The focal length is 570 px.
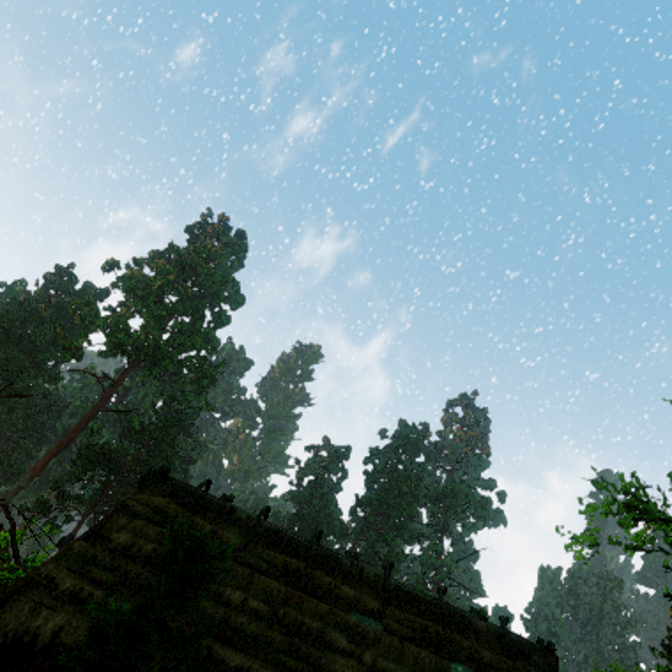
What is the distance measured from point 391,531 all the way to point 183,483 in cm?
6104

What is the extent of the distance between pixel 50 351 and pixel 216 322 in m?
19.3

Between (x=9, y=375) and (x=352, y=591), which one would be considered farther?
(x=9, y=375)

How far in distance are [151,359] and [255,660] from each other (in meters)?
60.7

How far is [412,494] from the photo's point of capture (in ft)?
247

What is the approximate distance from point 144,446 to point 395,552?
31651 mm

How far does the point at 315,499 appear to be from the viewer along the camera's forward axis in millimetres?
75122

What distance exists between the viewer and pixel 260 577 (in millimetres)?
14447

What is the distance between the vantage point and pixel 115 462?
2605 inches

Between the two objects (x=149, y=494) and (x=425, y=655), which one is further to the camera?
(x=149, y=494)

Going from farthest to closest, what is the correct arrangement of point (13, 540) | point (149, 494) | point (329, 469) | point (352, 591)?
point (329, 469)
point (149, 494)
point (352, 591)
point (13, 540)

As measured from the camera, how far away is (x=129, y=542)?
1394 cm

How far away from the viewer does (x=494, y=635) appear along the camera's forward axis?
15.8 metres

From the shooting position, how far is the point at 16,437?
238 ft

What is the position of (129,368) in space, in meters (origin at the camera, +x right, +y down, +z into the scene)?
(-24.43, 3.85, 70.57)

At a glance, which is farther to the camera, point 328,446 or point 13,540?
point 328,446

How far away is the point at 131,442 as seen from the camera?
232 feet

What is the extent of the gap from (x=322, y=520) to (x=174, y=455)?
19862 mm

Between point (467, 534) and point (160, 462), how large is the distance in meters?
41.2

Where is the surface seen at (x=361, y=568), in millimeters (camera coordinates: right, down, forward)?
(783, 6576, 16330)

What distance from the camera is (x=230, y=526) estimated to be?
16.3 meters

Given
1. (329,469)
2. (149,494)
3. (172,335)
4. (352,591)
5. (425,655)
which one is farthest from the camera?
(329,469)

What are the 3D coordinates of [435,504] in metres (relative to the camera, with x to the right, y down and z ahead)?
(13.43, 22.32, 75.05)
